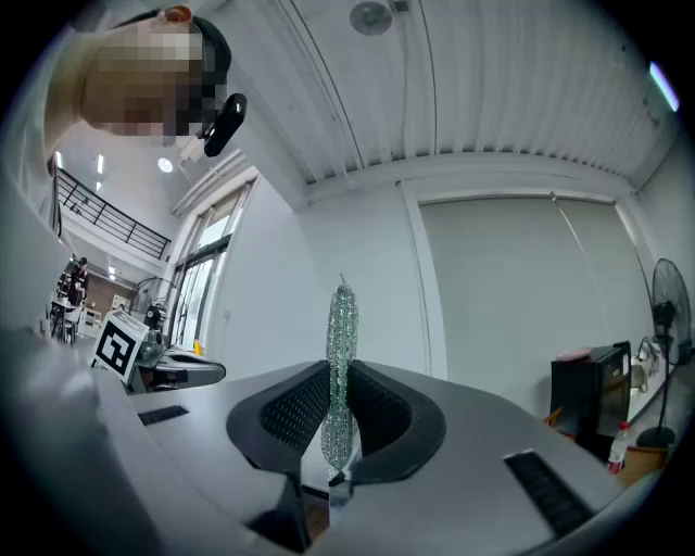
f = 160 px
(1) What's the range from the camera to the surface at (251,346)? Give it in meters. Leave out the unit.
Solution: 1.31
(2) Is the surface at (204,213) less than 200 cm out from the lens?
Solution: No
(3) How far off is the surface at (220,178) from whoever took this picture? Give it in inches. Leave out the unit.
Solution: 115
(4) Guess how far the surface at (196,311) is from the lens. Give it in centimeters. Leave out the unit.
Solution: 218
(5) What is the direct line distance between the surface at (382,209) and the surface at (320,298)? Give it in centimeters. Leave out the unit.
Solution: 93
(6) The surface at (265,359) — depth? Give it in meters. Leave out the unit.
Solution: 1.23
